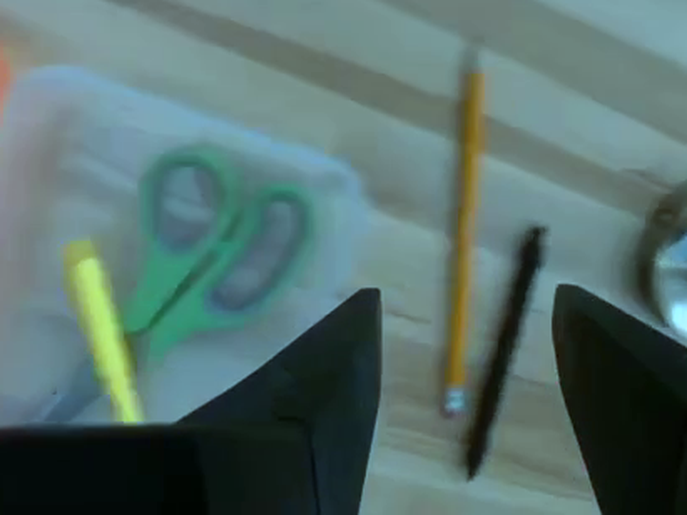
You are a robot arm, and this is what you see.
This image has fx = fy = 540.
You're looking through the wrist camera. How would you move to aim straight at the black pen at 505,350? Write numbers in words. four centimetres to the right, eleven centimetres down
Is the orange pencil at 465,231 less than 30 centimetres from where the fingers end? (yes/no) yes
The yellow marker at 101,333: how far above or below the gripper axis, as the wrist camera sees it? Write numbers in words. seven centimetres down
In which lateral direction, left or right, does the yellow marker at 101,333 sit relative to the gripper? left
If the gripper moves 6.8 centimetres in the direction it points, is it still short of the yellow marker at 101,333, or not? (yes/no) yes
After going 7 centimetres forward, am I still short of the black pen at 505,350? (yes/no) yes
